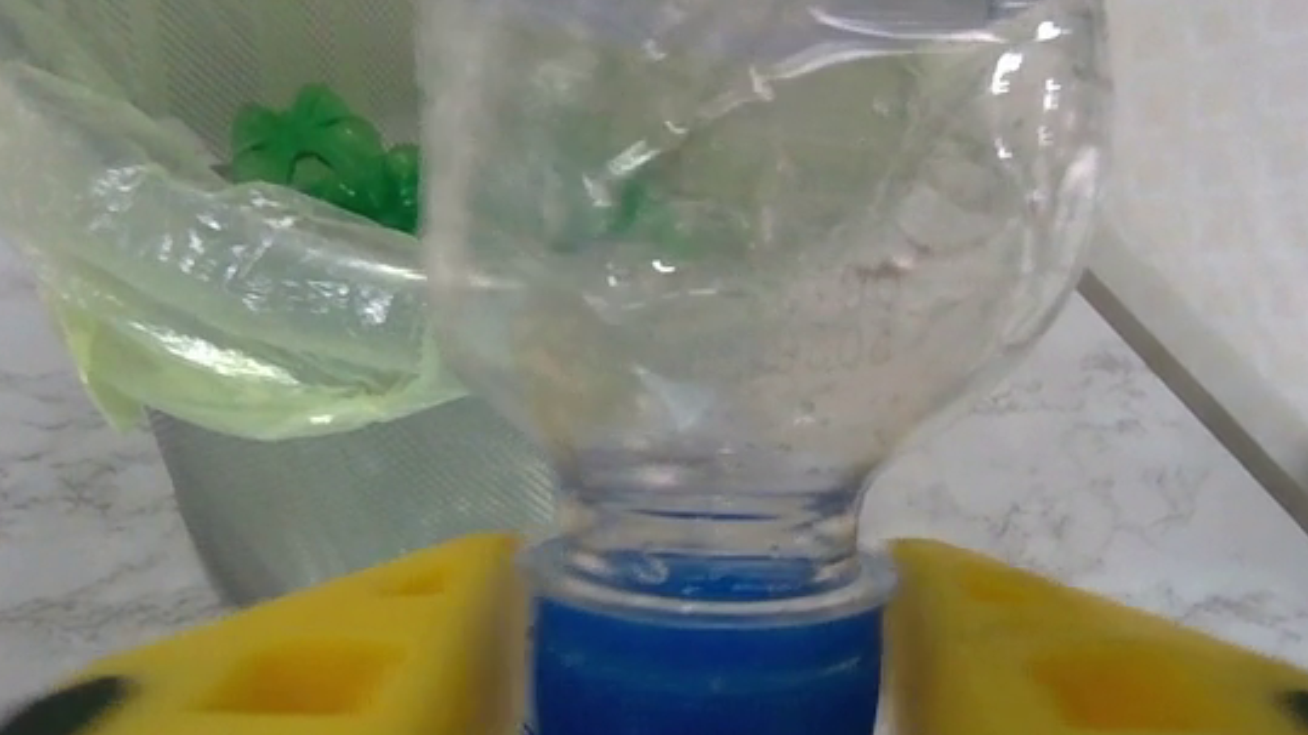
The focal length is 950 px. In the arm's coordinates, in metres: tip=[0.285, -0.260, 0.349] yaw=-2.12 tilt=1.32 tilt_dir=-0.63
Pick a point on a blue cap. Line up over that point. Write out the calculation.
Blue cap: pixel (700, 709)
Going straight down, the gripper lands at: (705, 587)
Gap right in the picture ≈ -0.005 m
Gap up in the picture ≈ -0.018 m
Picture right, in the arm's axes = (cos(yaw), sin(yaw)) = (cos(-2.12), sin(-2.12)) = (-0.522, -0.853)
Picture up, in the arm's axes = (-sin(yaw), cos(yaw)) = (0.853, -0.522)
Move = gap right × picture right + gap up × picture up = -0.005 × (-0.522, -0.853) + (-0.018) × (0.853, -0.522) = (-0.013, 0.014) m
New position = tip + move = (0.285, -0.260) + (-0.013, 0.014) = (0.272, -0.246) m
Length of the move = √((-0.013)² + 0.014²) = 0.019 m
Lined up before moving (within 0.02 m)? 0.019 < 0.02, so yes
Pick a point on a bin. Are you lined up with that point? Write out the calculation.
Bin: pixel (239, 285)
Going straight down, the gripper lands at: (705, 587)
Gap right in the picture ≈ -0.077 m
Gap up in the picture ≈ 0.087 m
Picture right, in the arm's axes = (cos(yaw), sin(yaw)) = (cos(-2.12), sin(-2.12)) = (-0.522, -0.853)
Picture up, in the arm's axes = (-sin(yaw), cos(yaw)) = (0.853, -0.522)
Move = gap right × picture right + gap up × picture up = -0.077 × (-0.522, -0.853) + 0.087 × (0.853, -0.522) = (0.114, 0.020) m
New position = tip + move = (0.285, -0.260) + (0.114, 0.020) = (0.399, -0.240) m
Length of the move = √(0.114² + 0.020²) = 0.116 m
Lined up (within 0.02 m)? 0.116 ≥ 0.02, so no
